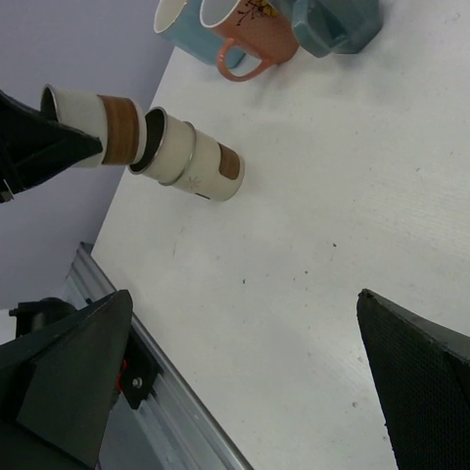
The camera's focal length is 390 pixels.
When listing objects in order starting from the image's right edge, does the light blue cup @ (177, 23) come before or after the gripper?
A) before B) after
B) after
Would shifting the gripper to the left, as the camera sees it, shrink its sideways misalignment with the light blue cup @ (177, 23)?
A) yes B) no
A) yes
